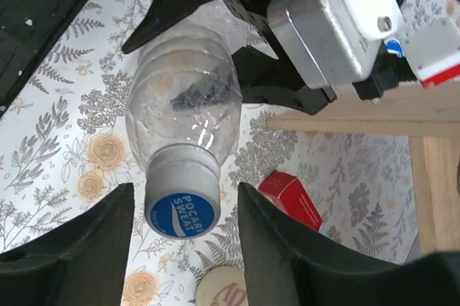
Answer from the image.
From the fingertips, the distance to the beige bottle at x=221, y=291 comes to 12.5 in.
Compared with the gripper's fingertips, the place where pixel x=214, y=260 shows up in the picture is lower.
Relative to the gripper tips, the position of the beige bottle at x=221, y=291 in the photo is lower.
